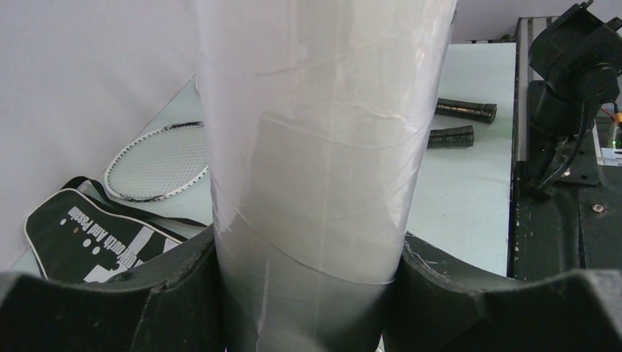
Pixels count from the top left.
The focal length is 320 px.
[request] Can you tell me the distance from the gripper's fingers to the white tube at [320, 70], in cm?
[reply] roughly 10.2 cm
